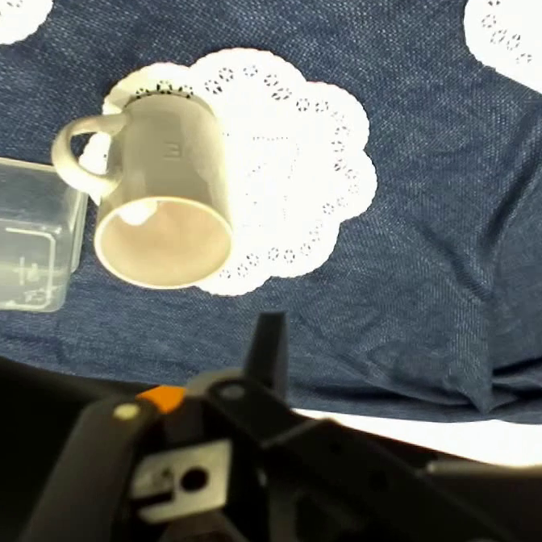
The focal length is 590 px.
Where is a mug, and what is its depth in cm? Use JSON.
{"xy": [157, 192], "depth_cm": 36.1}
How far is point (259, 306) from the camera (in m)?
0.671
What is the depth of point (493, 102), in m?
0.505
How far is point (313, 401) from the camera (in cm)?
85.6
